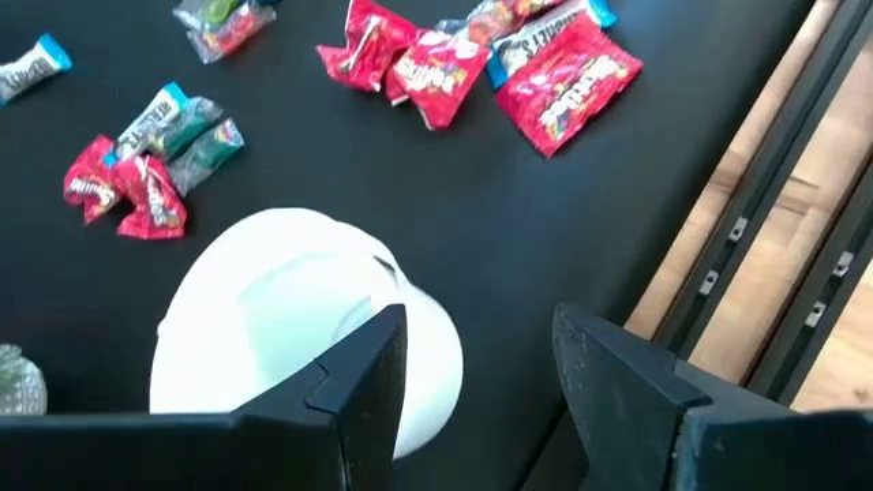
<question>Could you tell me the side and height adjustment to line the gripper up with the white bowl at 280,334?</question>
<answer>118 millimetres left and 100 millimetres down</answer>
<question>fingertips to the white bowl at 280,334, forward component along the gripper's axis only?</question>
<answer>151 millimetres</answer>
